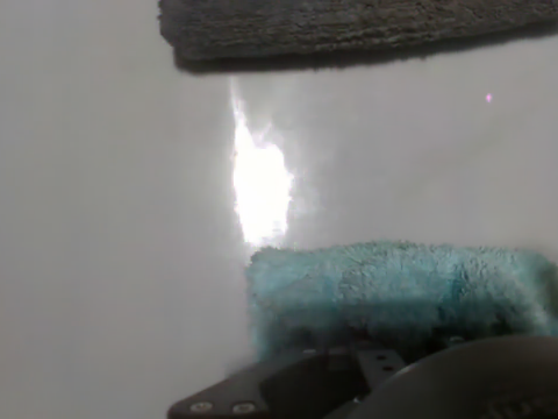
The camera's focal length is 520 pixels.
<question>Distance of the point at column 52, row 346 from camera < 0.41 meters?</question>
<answer>yep</answer>
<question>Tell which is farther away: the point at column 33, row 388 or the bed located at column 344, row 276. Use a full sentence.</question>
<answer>I can't find the bed in this picture.</answer>
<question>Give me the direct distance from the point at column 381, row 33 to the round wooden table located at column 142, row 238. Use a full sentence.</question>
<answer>I can't spot any round wooden table.</answer>
<question>The cloth located at column 399, row 291 is how far from the camera? Use a full sentence.</question>
<answer>Seen from the camera, the cloth located at column 399, row 291 lies at a depth of 0.157 meters.</answer>
<question>The table located at column 62, row 233: less than 0.45 meters from camera?</question>
<answer>yep</answer>
